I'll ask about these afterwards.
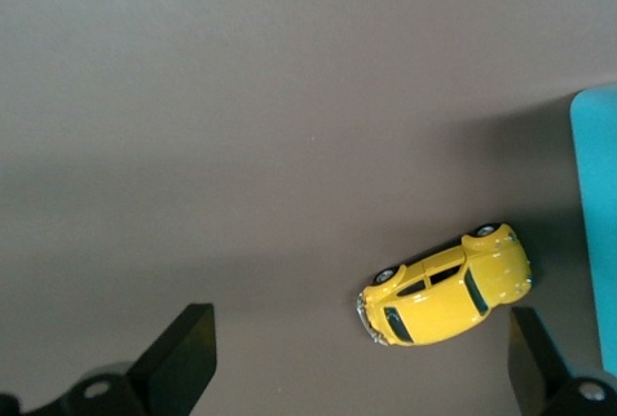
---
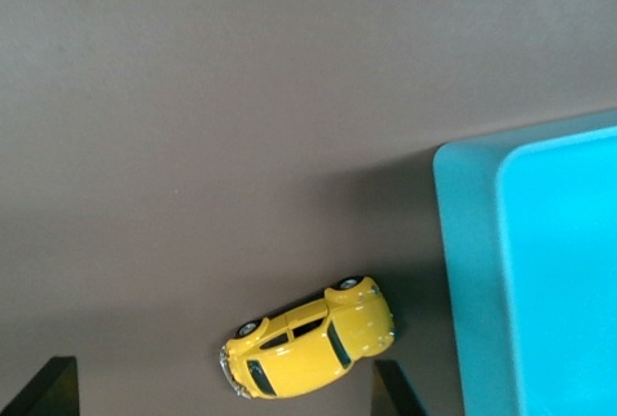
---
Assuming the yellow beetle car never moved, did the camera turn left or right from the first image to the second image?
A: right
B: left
A
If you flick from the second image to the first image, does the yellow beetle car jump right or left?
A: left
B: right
B
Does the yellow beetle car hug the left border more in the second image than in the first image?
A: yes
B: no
A
